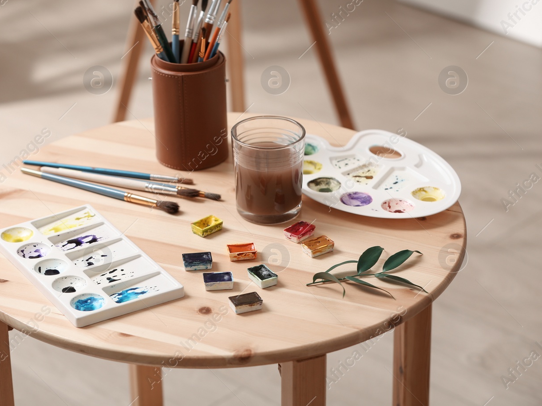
(1) Hey, how wide's the brush with silver ferrule at 132,183?
Solution: It measures about 0.9 cm.
(2) To pick up the drinking glass at 268,167, how wide is it across?
Solution: That'd be about 6.9 cm.
(3) how far away is the white artist palette at 86,266 from the brush with blue handle at 107,191
Solution: The distance is about 14.0 cm.
(4) How long is the drinking glass at 268,167 in reality?
Solution: 11.0 cm end to end.
(5) How wide does the brush with blue handle at 107,191 measure?
Solution: Probably around 0.8 cm.
(6) Tell me how far it is between the green leaf sprig at 369,265 and the drinking glass at 268,167.
Solution: 14.1 cm
